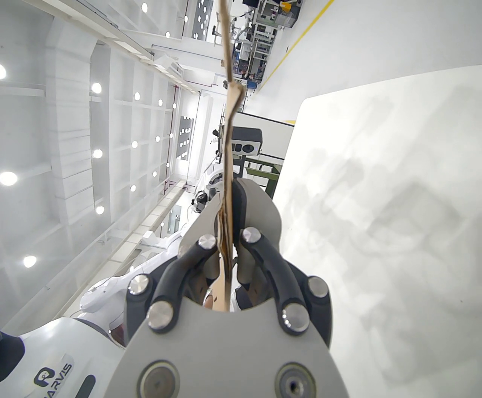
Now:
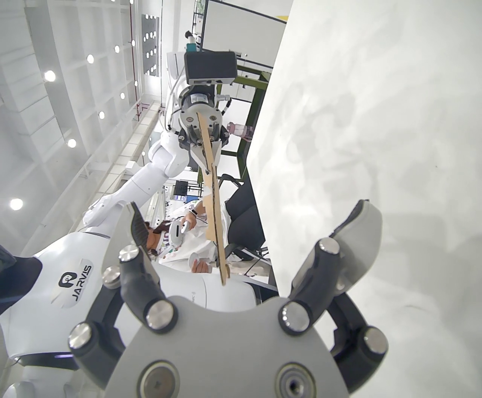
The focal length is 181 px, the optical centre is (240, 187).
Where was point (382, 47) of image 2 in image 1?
[380, 165]
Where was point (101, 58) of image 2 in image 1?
[143, 144]
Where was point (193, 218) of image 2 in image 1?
hidden
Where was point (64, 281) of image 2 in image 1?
[40, 378]
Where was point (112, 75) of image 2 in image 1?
[149, 157]
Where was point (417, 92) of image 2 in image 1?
[424, 214]
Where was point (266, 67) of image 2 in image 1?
[278, 159]
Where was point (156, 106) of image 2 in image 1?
[182, 183]
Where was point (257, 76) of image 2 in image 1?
[270, 168]
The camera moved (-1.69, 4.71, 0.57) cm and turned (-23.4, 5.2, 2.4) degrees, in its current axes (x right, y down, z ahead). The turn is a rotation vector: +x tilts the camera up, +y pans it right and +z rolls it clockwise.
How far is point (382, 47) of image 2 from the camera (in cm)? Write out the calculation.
Same point in image 1: (380, 165)
Lens distortion: too large to triangulate
Depth ≈ 21.5 cm
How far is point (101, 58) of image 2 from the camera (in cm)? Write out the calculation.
Same point in image 1: (143, 144)
Lens distortion: too large to triangulate
Depth ≈ 434.2 cm
